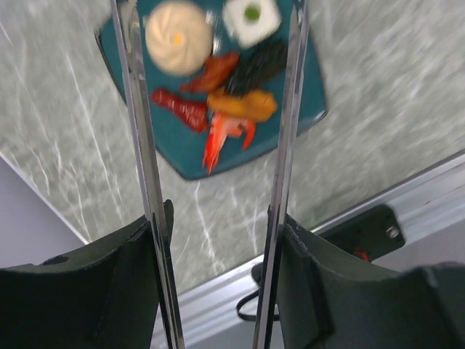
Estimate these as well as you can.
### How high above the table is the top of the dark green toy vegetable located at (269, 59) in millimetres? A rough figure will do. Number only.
35

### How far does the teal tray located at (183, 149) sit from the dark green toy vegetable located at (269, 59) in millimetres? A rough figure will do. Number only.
122

